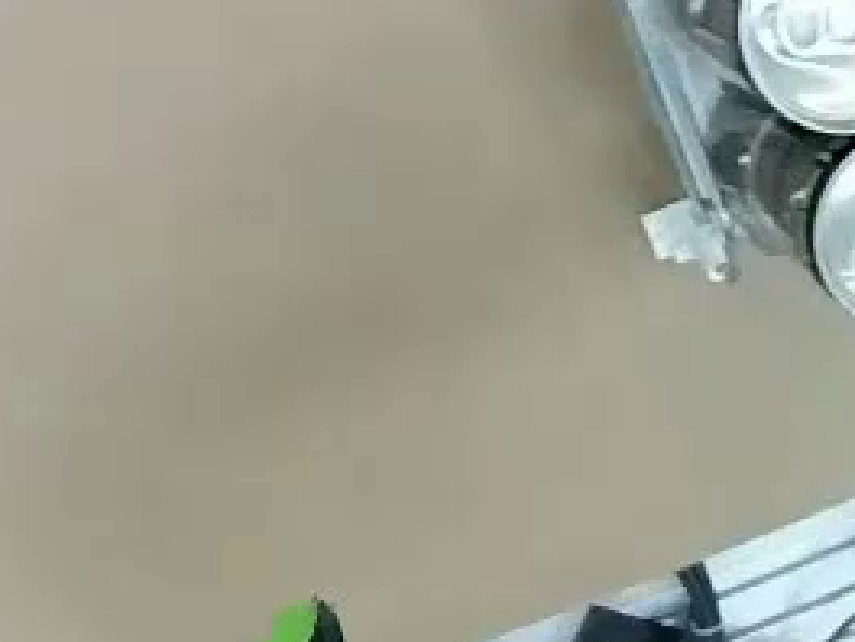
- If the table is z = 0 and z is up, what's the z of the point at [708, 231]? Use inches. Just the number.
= 0.8
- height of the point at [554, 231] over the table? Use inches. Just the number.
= 0.0
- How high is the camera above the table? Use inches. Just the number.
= 15.0
